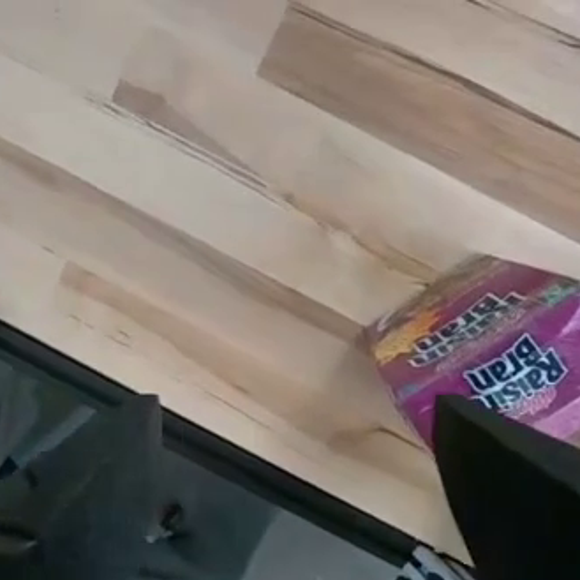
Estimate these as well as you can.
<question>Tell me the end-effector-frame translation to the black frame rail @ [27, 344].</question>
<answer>left by 14.0 cm; down by 7.5 cm; forward by 20.9 cm</answer>
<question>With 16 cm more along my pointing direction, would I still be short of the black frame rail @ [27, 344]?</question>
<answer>yes</answer>
